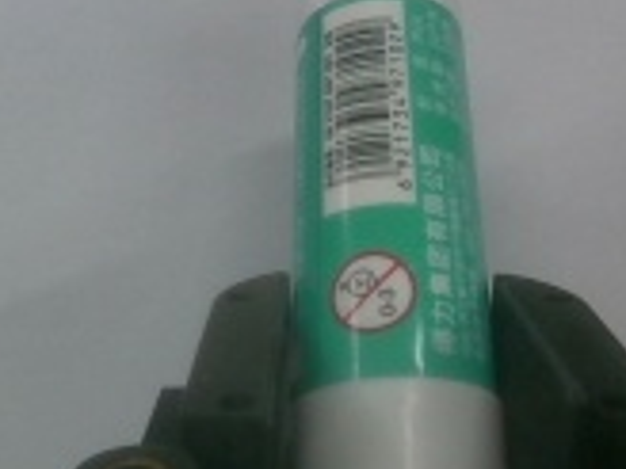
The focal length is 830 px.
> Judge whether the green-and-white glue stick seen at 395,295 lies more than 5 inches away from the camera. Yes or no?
no
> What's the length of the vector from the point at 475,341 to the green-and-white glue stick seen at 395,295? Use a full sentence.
Measured point to point, the point at 475,341 and the green-and-white glue stick seen at 395,295 are 0.4 inches apart.
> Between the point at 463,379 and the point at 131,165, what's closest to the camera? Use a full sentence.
Of the point at 463,379 and the point at 131,165, the shallower in depth is the point at 463,379.
